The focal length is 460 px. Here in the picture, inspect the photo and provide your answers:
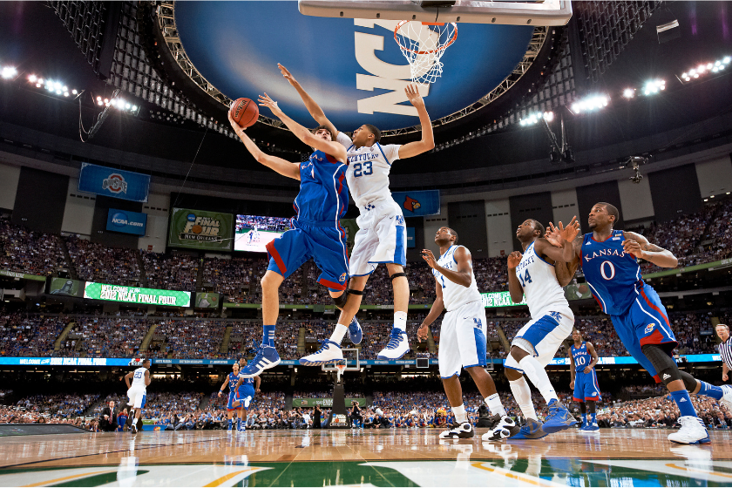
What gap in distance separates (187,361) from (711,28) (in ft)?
106

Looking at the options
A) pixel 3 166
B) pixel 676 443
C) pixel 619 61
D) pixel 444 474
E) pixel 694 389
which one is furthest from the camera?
pixel 3 166

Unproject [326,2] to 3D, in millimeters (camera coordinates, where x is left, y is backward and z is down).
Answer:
(361, -4176, -2202)

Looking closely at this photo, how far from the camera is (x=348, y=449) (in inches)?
167

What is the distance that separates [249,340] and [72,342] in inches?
405

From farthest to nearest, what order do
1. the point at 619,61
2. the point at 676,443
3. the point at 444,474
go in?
the point at 619,61 > the point at 676,443 > the point at 444,474

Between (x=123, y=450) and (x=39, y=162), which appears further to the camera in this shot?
(x=39, y=162)

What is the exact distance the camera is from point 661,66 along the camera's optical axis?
2427cm

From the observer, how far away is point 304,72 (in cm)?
1625

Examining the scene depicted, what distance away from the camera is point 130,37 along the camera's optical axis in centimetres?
1964

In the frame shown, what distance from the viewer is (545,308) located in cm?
556

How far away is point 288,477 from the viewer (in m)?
2.24

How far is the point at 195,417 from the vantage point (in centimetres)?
2100

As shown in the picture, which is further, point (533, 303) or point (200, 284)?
point (200, 284)

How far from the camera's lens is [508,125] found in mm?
32062

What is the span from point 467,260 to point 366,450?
261 centimetres

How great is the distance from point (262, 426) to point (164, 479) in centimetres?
1941

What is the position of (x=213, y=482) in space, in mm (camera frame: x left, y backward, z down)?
(675, -2035, 1058)

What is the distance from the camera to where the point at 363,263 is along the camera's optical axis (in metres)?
5.24

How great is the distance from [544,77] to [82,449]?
19.3 meters

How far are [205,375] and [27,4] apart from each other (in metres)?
22.1

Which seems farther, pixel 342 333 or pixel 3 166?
pixel 3 166

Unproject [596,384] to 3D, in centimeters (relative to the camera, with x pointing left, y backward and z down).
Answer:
(-487, -969, 297)
